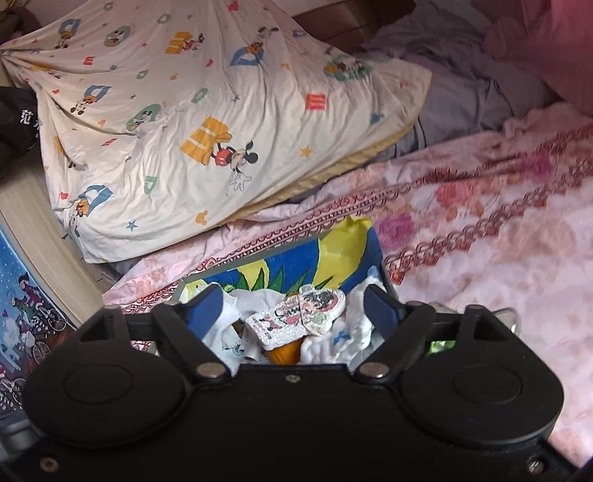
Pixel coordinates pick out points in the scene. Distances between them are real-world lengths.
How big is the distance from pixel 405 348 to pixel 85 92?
116.1 centimetres

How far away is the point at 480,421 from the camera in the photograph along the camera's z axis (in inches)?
1.51

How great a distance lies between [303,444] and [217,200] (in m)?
0.458

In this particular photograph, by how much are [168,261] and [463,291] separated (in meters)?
0.465

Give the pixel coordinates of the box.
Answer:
(334, 259)

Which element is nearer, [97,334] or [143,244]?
[97,334]

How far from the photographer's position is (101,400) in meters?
0.039

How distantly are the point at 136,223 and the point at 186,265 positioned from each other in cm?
15.1

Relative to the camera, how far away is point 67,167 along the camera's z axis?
1.925 ft

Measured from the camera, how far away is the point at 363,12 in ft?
2.941

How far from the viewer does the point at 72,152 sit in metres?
0.600

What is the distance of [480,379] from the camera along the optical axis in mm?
49

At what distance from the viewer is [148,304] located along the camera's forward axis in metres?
0.460

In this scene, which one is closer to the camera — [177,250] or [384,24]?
[177,250]

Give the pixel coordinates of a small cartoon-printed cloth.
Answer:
[296, 314]

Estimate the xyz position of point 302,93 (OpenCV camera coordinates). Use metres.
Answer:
(0.005, -0.275, 0.472)

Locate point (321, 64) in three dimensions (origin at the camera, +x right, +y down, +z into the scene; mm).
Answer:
(49, -387, 524)

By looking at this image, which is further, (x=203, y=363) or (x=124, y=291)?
(x=124, y=291)

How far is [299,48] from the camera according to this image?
560 millimetres
